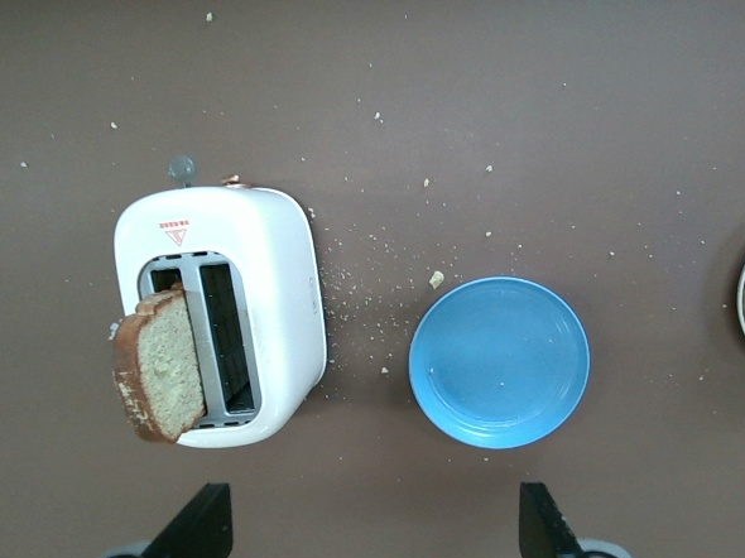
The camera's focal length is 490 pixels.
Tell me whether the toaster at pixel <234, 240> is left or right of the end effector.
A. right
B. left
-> B
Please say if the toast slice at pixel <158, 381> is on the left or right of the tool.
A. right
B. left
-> B
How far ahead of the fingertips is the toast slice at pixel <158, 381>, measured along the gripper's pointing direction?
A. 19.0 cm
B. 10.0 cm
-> A
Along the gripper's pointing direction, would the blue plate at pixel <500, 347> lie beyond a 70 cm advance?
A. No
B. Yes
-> A
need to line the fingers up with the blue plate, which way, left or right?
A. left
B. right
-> B
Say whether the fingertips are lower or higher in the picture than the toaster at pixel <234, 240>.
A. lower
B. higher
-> A
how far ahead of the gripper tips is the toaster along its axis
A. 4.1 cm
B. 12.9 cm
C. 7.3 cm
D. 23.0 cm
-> D
